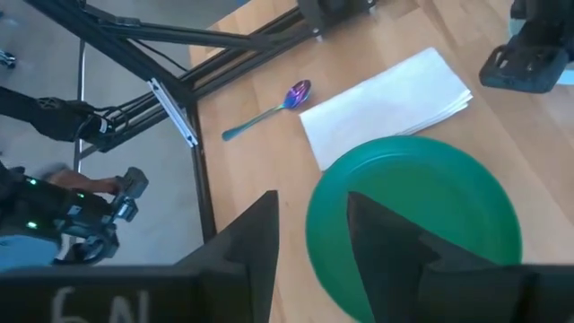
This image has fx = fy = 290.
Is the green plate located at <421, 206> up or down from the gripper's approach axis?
down
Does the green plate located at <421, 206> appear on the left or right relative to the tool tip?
right
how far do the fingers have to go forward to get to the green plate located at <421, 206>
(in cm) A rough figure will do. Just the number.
25
